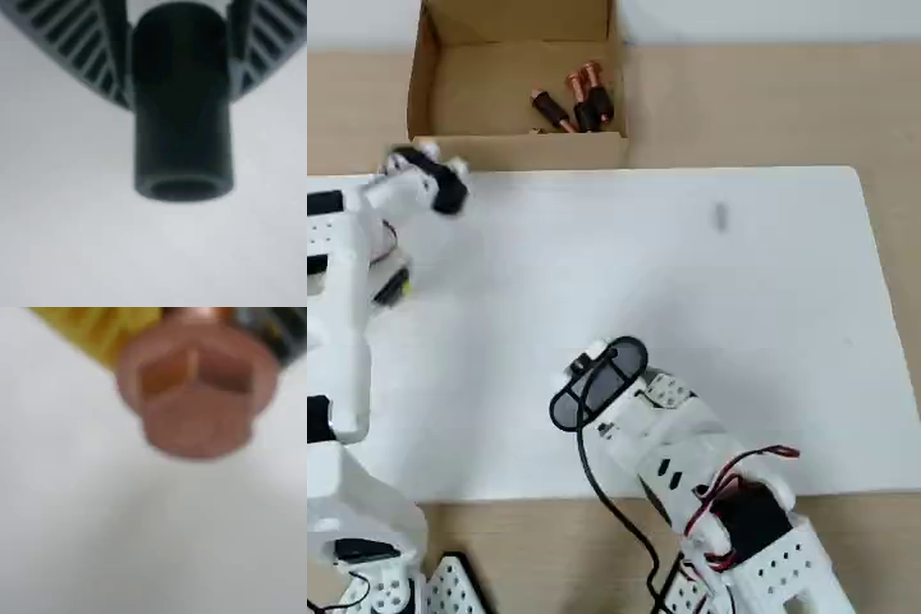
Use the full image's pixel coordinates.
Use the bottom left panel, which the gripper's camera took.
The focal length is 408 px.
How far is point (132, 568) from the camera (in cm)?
17.0
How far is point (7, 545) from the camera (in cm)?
17.2
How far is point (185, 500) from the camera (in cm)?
15.6
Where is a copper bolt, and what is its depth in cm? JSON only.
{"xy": [196, 396], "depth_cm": 6.5}
